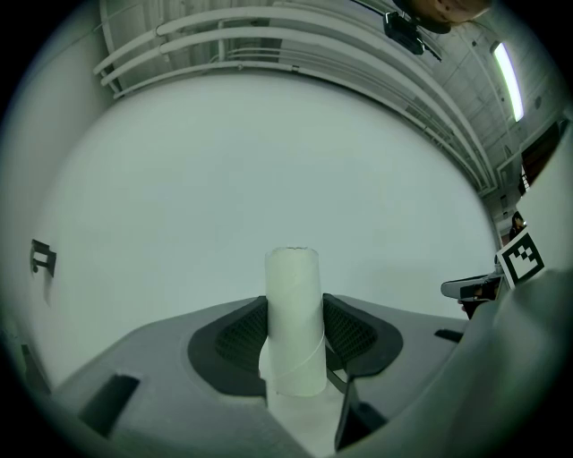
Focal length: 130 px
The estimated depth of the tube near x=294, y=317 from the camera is 8.2cm.
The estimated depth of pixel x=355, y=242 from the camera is 26.8cm.
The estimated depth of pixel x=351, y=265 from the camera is 25.1cm.
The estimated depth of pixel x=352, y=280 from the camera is 24.2cm.
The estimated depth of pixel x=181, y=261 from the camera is 20.4cm.
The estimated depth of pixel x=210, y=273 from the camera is 20.7cm.
